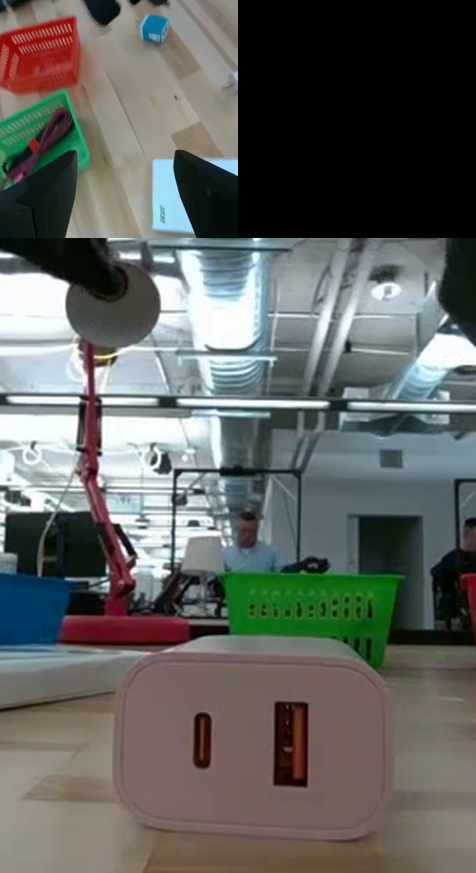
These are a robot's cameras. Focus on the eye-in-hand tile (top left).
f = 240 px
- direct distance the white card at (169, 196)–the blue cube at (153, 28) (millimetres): 256
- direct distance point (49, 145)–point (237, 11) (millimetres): 369
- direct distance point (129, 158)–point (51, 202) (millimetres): 263
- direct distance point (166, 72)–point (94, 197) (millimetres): 216
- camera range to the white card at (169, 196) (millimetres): 284
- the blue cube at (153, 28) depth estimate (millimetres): 378
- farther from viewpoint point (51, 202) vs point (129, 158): point (129, 158)
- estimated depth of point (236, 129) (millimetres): 314
